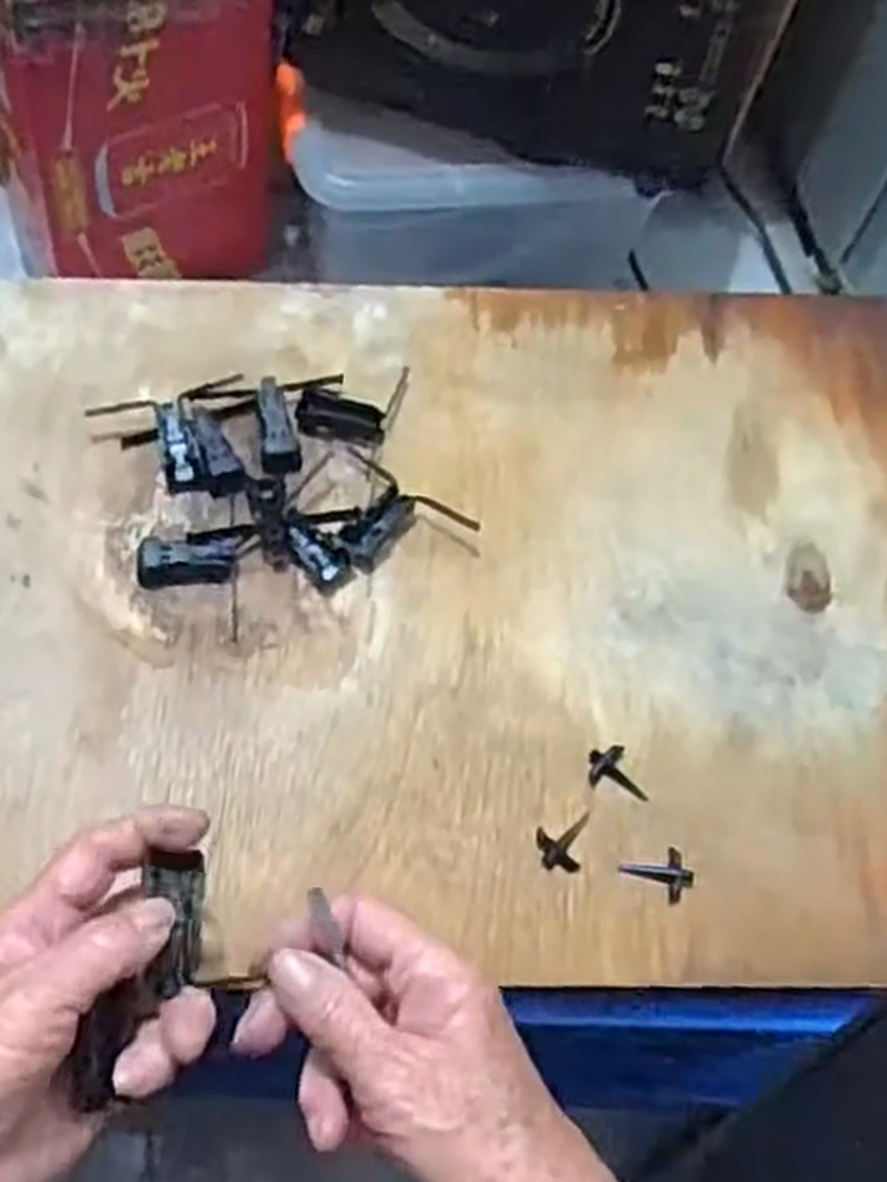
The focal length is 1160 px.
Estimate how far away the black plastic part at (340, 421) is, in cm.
62.6
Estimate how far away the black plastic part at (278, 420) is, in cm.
61.3
